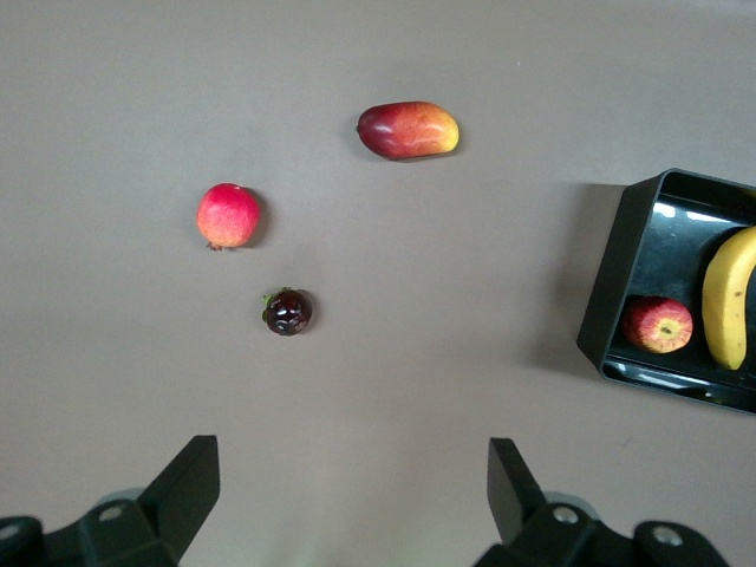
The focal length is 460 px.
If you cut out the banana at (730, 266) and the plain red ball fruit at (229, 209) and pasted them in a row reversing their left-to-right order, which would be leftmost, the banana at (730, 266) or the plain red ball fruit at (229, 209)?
the banana

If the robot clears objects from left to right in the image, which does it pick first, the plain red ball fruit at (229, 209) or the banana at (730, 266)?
the plain red ball fruit

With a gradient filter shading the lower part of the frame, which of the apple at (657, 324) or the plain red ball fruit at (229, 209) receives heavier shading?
the apple

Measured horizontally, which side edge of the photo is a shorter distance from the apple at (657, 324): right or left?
right

